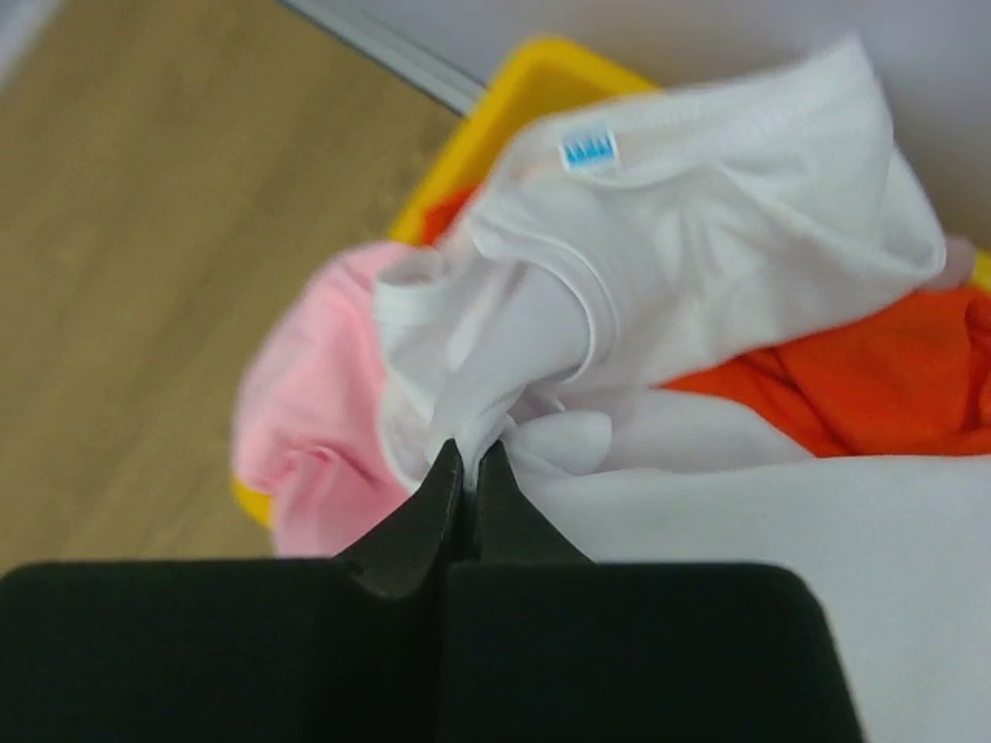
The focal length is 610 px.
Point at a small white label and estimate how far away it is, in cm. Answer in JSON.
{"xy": [590, 150], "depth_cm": 18.9}
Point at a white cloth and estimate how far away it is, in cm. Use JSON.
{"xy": [734, 217], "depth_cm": 19.0}
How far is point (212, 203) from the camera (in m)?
0.334
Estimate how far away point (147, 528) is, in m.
0.320
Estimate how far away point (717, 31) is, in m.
0.215
